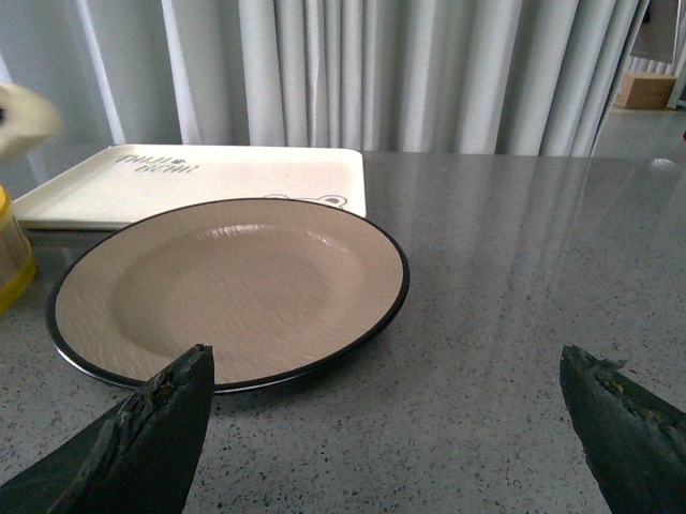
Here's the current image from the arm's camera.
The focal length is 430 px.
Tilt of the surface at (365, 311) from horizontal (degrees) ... 27°
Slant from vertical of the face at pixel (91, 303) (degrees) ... 67°
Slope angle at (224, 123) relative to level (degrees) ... 85°
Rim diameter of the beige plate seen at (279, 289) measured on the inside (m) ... 0.20 m
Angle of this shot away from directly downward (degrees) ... 61°
